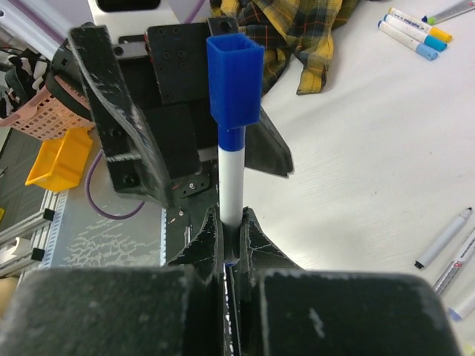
| the blue pen cap at (234, 55) real-world length | 0.030 metres |
| the blue pen cap at (234, 55)/the thin white pen barrel at (401, 37) farther from lens | the thin white pen barrel |
